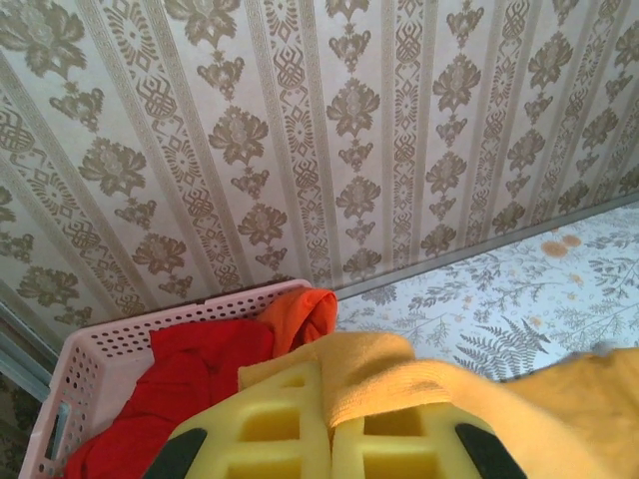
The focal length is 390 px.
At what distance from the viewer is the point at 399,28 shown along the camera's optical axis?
0.428m

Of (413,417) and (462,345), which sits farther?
(462,345)

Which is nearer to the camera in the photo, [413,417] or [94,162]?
[413,417]

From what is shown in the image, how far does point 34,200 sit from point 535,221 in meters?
0.779

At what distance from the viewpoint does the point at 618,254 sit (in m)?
0.636

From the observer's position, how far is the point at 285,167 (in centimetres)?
49.3

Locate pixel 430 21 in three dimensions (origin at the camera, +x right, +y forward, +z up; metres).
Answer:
(0.121, 0.433, 0.246)

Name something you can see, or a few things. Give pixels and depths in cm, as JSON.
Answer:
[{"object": "cloth", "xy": [429, 377], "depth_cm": 7.2}, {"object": "pink lattice basket", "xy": [100, 349], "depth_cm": 55.5}]

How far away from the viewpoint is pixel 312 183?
52.1 centimetres

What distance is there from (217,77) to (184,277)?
0.931 ft

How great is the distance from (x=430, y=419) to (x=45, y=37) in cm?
43.0

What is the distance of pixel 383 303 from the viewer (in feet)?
2.015

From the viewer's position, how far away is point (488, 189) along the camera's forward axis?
0.633 meters

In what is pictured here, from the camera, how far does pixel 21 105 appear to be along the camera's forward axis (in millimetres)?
362

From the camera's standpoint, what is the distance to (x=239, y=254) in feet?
1.833

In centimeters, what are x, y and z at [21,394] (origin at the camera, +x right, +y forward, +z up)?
(-40.6, 51.9, -20.8)

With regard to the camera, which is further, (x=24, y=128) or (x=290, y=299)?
(x=290, y=299)

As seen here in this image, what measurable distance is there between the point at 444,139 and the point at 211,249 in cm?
36.1
